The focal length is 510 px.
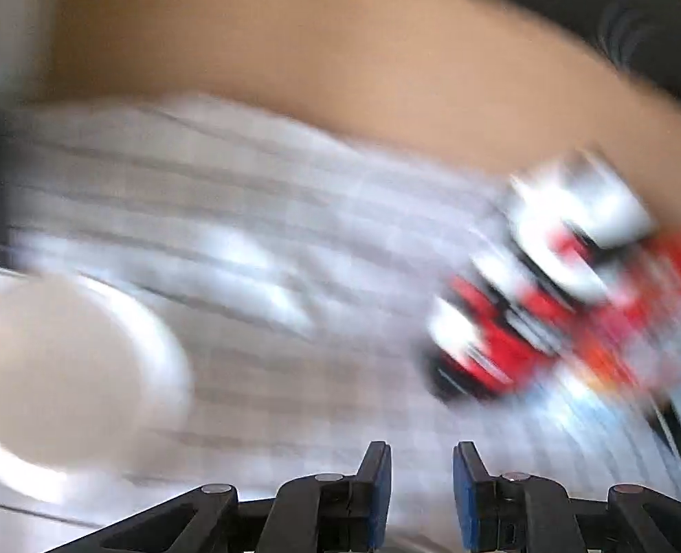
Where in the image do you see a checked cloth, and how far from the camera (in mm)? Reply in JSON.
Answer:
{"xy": [282, 205], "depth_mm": 415}

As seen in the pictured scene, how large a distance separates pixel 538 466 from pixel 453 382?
4.41 inches

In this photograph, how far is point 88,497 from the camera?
0.287m

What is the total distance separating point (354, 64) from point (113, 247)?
232mm

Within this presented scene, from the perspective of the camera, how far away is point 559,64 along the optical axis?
1.151ft

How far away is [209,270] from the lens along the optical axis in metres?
0.402

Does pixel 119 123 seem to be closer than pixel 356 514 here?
No

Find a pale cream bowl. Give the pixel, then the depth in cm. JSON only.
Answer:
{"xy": [55, 370], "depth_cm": 33.0}

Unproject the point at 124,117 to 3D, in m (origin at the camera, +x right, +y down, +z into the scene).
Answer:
(-0.166, -0.123, 0.354)

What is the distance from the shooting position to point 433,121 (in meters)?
0.390

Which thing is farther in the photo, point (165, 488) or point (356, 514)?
point (165, 488)

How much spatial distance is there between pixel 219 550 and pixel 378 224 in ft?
1.279

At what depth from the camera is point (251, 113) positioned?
372 millimetres

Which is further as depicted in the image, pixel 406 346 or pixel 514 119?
pixel 406 346

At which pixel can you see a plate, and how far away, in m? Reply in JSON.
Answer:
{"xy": [165, 350], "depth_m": 0.386}

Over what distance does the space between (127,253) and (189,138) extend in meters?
0.102

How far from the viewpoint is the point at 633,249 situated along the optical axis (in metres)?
0.319

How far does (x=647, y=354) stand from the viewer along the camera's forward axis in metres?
0.388

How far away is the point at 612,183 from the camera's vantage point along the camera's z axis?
31.1 cm

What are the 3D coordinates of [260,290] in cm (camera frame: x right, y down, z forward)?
(-6.4, 1.0, 40.8)
